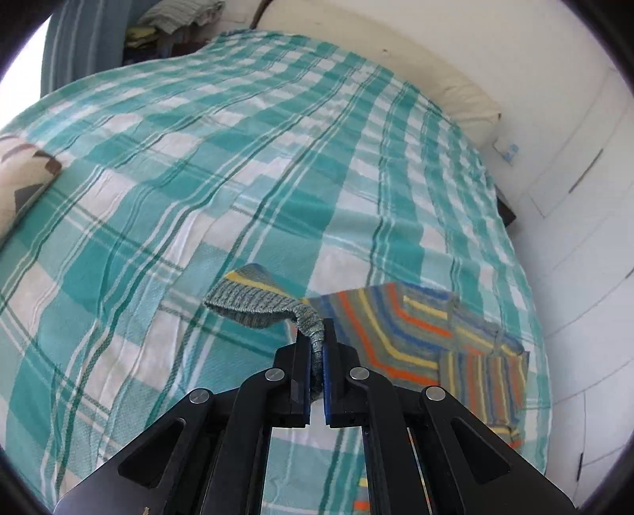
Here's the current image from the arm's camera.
- Is it the spot at (x=493, y=264) or the spot at (x=281, y=90) that's closer to the camera?
- The spot at (x=493, y=264).
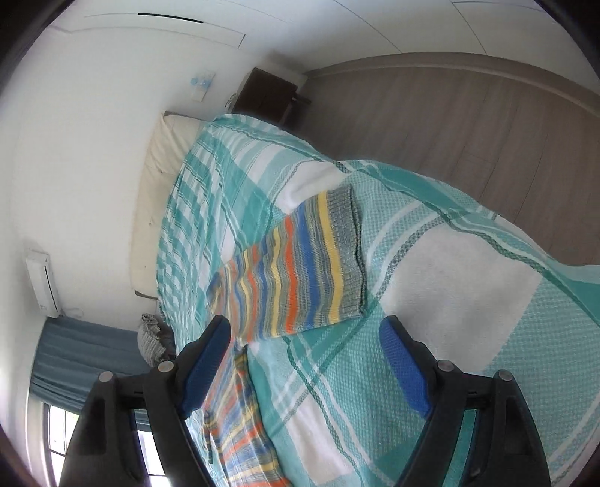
- Is it the spot at (x=338, y=430) or the spot at (x=498, y=235) that's closer to the camera?
- The spot at (x=498, y=235).
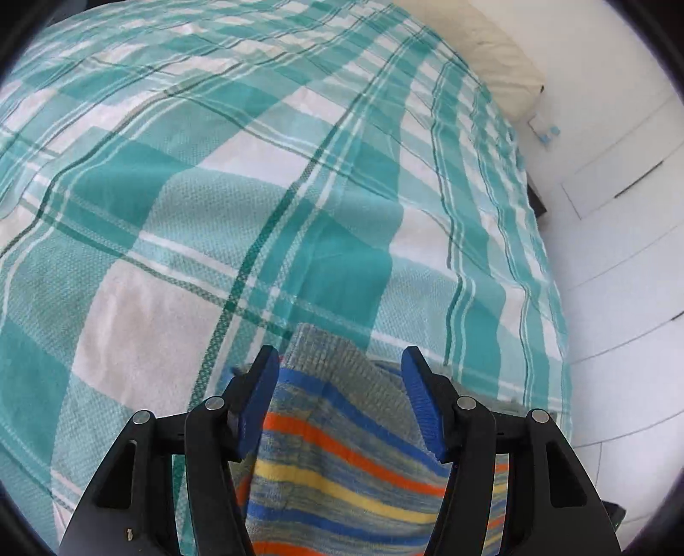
- Is it the spot at (x=306, y=348) or the spot at (x=473, y=416) that's closer to the camera?
- The spot at (x=473, y=416).
